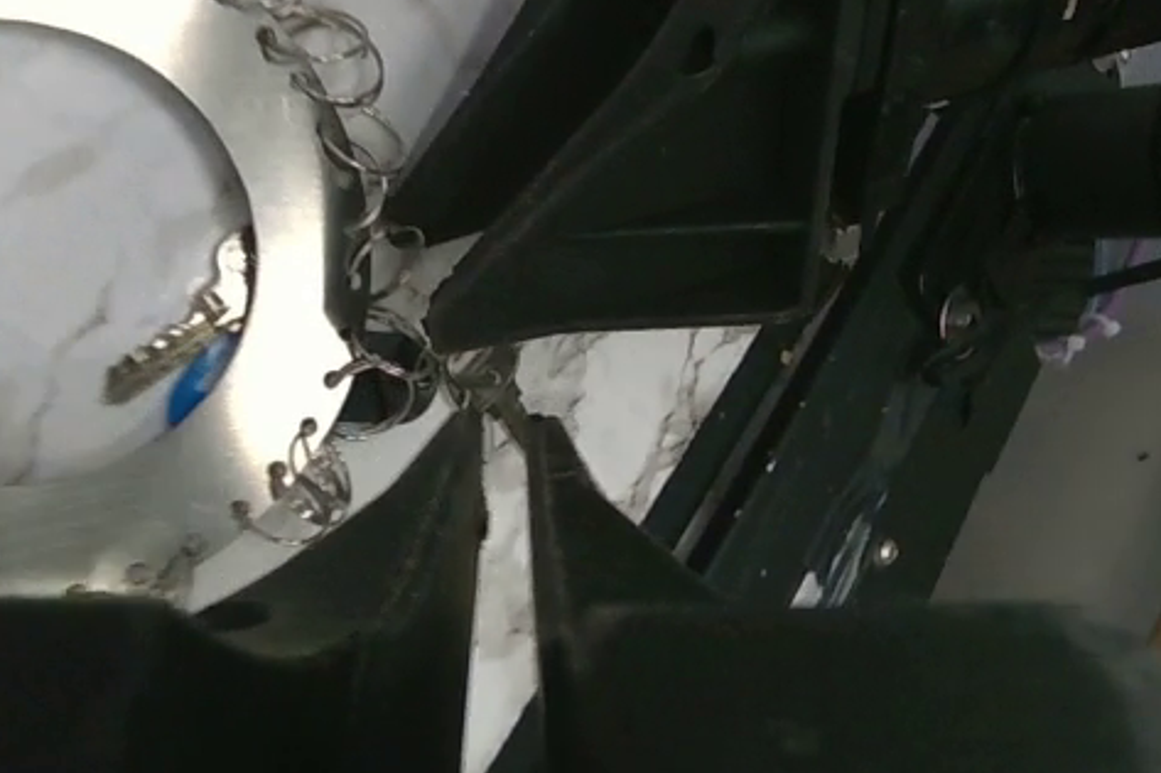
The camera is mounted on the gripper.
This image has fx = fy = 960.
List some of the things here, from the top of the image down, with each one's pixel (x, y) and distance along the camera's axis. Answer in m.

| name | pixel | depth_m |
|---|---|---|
| silver key | [222, 305] | 0.209 |
| blue key tag | [207, 369] | 0.207 |

